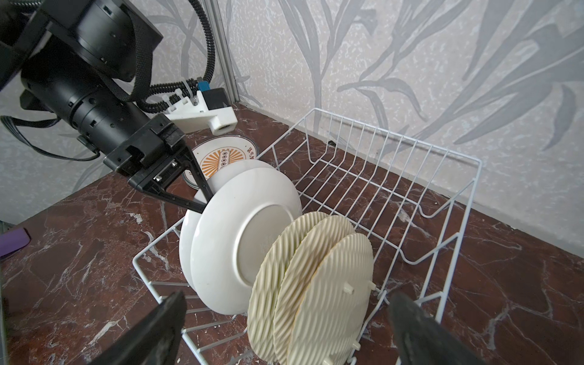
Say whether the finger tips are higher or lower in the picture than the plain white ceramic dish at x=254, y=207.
The finger tips are lower in the picture.
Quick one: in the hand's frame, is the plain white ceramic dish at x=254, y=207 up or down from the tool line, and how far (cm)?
Move 5.6 cm down.
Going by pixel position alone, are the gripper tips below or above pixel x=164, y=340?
The gripper tips appear above pixel x=164, y=340 in the camera image.
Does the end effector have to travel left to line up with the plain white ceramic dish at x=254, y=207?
Yes.
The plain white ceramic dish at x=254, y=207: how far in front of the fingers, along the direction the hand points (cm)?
About 16.2 cm, forward only.
